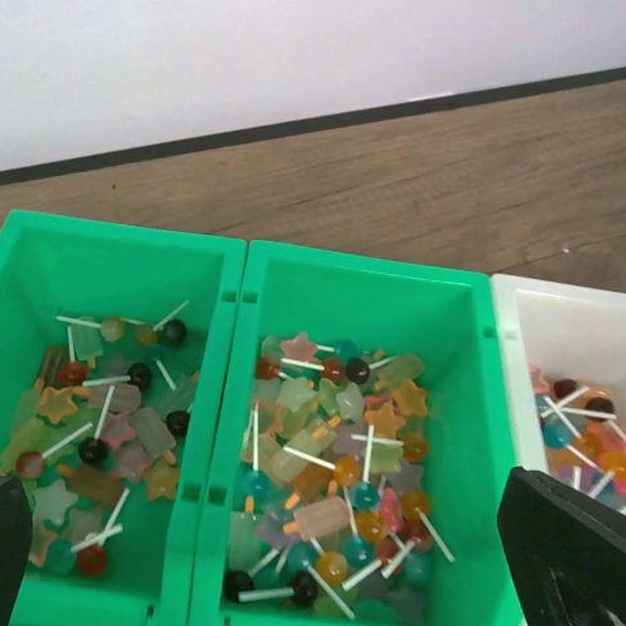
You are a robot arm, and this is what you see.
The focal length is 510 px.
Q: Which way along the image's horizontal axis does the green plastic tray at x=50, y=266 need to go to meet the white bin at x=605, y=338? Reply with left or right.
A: right
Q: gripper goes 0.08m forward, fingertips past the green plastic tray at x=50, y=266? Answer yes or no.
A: no
